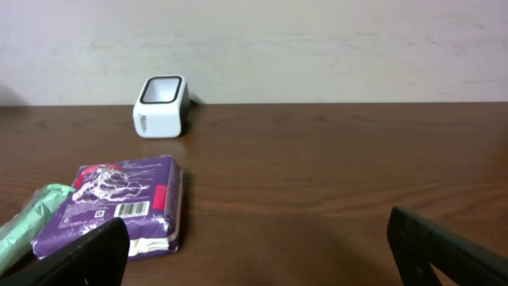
Which is nearer the gripper: the teal packet near (24, 226), or the purple pack near (129, 190)? Answer in a sentence.
Of the teal packet near (24, 226) and the purple pack near (129, 190), the manipulator's fingertips sit nearer to the purple pack.
